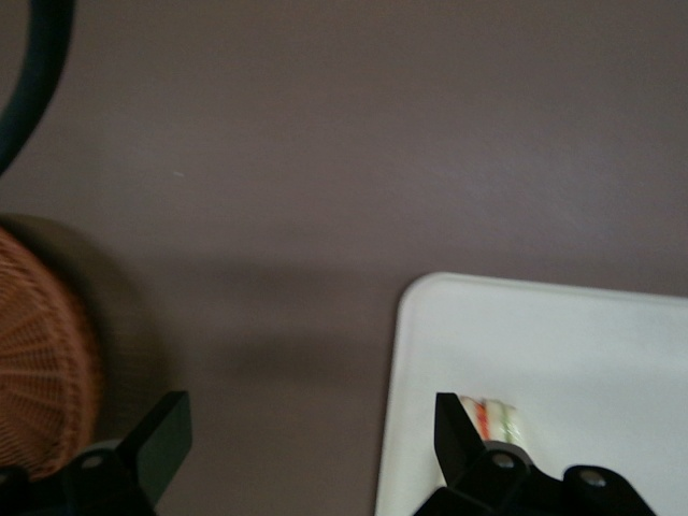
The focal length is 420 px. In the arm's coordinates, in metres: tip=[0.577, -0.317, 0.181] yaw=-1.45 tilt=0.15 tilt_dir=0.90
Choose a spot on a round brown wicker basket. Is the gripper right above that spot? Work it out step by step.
Round brown wicker basket: pixel (51, 378)
Where the gripper would land: (353, 314)
Error right in the picture ≈ -0.260 m
Error up in the picture ≈ -0.055 m
Picture right, in the arm's axes = (cos(yaw), sin(yaw)) = (cos(-1.45), sin(-1.45)) = (0.121, -0.993)
Picture up, in the arm's axes = (-sin(yaw), cos(yaw)) = (0.993, 0.121)
Move = error right × picture right + error up × picture up = -0.260 × (0.121, -0.993) + (-0.055) × (0.993, 0.121) = (-0.086, 0.252) m
Target = tip + move = (0.577, -0.317) + (-0.086, 0.252) = (0.491, -0.065) m
Length of the move = √((-0.086)² + 0.252²) = 0.266 m
Lined up (within 0.02 m)? 0.266 ≥ 0.02, so no
